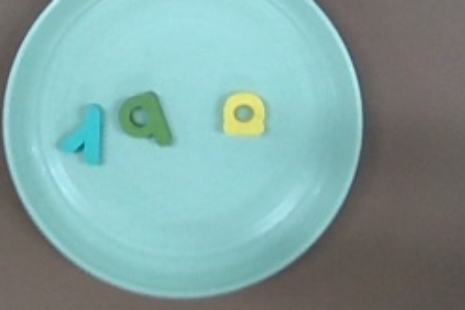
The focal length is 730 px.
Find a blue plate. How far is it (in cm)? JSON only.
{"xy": [195, 217], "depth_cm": 43.1}
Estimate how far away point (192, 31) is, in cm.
41.3
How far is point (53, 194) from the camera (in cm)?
41.8
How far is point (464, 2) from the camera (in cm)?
42.2
